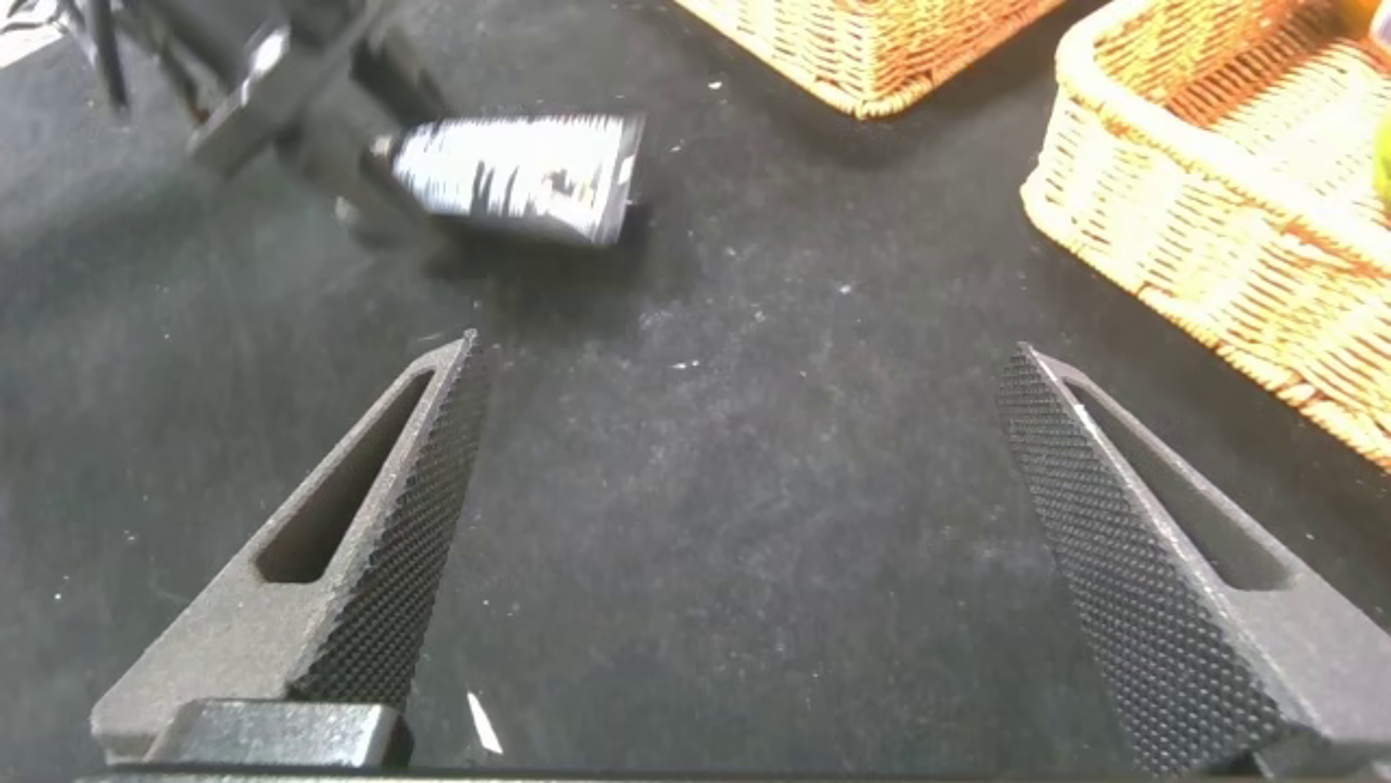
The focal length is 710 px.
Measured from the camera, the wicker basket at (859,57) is 31.9 cm away.
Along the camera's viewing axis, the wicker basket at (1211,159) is 20.8 cm out.
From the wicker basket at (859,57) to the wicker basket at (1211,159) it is 16.0 cm.
